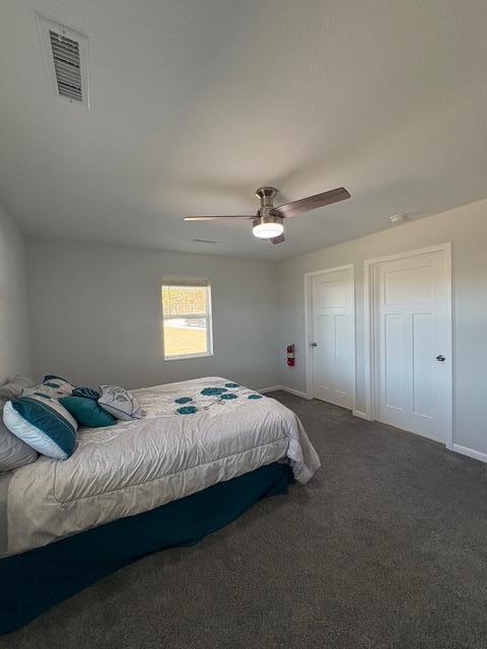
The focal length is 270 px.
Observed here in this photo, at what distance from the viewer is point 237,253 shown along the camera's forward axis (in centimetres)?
444

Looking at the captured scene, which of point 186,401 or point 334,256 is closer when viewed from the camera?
point 186,401

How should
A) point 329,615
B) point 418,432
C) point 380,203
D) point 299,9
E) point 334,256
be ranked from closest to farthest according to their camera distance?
point 299,9, point 329,615, point 380,203, point 418,432, point 334,256

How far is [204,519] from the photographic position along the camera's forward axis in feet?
6.15

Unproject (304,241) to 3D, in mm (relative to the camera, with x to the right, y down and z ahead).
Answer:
(863, -1163, 3861)

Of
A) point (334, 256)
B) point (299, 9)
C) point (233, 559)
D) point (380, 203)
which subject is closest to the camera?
point (299, 9)

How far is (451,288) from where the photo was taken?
2859 mm

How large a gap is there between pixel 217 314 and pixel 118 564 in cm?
345

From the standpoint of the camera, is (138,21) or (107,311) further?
(107,311)

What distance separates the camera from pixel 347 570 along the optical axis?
159cm

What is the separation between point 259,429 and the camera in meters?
2.09

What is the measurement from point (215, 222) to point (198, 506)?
2561mm

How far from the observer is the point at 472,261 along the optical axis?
8.91 feet

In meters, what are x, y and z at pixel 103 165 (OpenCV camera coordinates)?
(-0.94, -1.07, 1.86)

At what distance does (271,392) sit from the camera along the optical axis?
16.8 feet

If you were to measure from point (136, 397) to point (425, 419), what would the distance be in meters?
3.28

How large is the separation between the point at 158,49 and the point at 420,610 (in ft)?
9.14

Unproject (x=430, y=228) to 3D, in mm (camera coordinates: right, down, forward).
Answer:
(2055, -1053, 3014)

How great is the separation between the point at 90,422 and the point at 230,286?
3237 millimetres

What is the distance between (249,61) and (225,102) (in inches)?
9.3

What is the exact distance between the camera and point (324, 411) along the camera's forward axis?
4.11 metres

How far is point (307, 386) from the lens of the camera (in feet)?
15.5

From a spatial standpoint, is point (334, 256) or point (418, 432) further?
point (334, 256)
